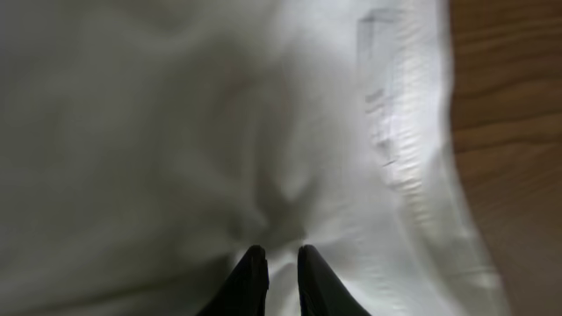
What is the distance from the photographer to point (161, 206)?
118 mm

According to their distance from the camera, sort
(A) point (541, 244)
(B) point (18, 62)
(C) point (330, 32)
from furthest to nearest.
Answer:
(A) point (541, 244)
(C) point (330, 32)
(B) point (18, 62)

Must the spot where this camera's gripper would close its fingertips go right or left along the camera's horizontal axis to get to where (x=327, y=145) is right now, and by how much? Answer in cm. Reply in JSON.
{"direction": "right", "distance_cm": 2.3}

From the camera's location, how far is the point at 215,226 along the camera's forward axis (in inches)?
4.98

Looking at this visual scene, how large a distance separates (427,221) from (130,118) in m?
0.17

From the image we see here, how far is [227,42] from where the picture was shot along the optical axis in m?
0.12

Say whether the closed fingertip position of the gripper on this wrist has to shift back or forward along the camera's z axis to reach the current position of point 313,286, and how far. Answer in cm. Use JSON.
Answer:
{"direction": "back", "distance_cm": 2.9}

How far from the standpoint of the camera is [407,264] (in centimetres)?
16.9

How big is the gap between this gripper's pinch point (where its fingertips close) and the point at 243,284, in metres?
0.03

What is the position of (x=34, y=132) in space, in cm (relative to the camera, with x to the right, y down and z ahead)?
(-8.8, -0.9, 10.0)

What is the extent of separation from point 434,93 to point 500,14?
0.07 meters

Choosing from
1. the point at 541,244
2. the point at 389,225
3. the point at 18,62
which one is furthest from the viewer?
the point at 541,244

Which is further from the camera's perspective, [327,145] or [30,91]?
[327,145]

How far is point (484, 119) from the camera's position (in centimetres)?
18.0

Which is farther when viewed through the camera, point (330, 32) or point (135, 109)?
point (330, 32)

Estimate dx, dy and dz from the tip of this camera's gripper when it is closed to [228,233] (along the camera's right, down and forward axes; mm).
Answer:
(-24, 0, 34)

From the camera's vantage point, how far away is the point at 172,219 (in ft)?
0.39

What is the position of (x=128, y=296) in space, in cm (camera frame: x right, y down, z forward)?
(-6.3, 5.6, 11.5)

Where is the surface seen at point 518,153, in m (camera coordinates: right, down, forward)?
(0.163, -0.004, 0.195)

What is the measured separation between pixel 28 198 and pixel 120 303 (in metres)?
0.05

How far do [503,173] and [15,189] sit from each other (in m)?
0.26

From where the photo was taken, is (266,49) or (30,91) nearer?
(30,91)

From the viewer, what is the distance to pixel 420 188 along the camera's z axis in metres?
0.17

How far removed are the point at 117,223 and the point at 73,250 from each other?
18 mm

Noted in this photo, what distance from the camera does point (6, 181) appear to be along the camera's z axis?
9.9 centimetres

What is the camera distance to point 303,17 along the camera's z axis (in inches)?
5.06

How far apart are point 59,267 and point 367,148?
144 mm
